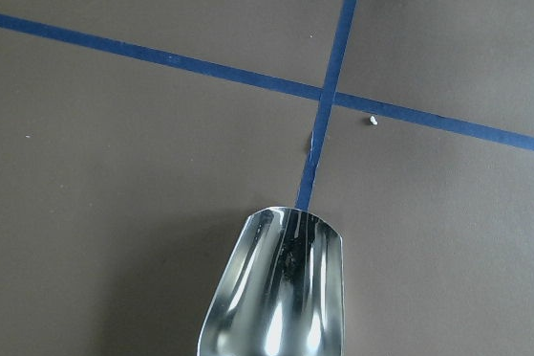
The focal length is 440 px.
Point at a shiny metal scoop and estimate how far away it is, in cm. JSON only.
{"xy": [269, 354], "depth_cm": 31.5}
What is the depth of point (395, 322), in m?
0.339
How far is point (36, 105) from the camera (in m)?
0.336
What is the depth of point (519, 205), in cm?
34.2
